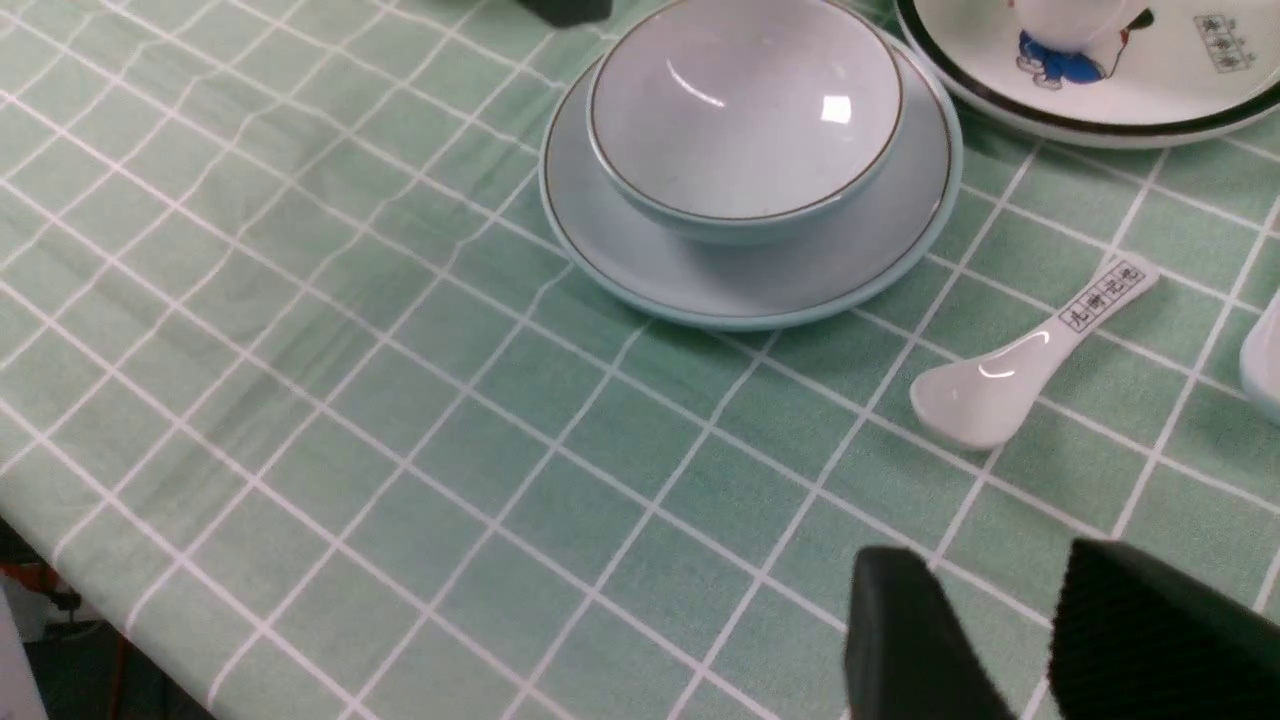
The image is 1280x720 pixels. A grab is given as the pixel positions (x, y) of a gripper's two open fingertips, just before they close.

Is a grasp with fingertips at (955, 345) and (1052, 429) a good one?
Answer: Yes

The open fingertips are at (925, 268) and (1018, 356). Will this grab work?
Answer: No

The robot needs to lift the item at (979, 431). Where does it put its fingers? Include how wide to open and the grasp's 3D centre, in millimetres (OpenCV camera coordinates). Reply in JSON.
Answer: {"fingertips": [[1000, 321], [1081, 400]], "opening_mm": 44, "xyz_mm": [150, -7, 358]}

